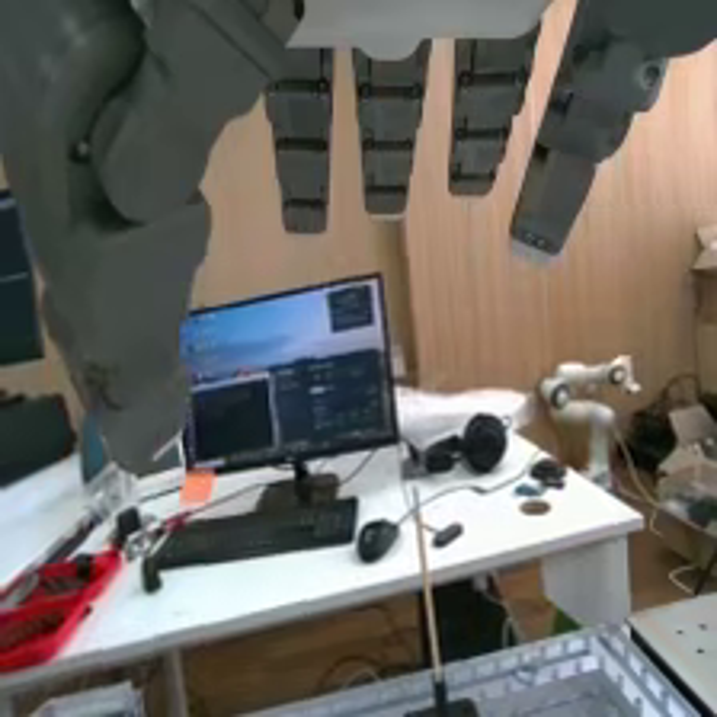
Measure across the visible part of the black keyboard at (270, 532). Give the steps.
True size ≈ 44.3 cm
Edges: (160, 548), (356, 520)
Size in the image = √((356 - 160)² + (548 - 520)²) = 198 px
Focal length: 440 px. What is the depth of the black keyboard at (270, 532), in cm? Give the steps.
Distance = focal length × true size / size in the image = 440 × 44.3 / 198 = 98.4 cm
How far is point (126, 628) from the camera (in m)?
0.751
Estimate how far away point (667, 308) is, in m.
2.876
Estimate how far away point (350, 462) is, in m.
1.295
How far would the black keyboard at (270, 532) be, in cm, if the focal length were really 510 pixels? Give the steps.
Distance = focal length × true size / size in the image = 510 × 44.3 / 198 = 114.1 cm
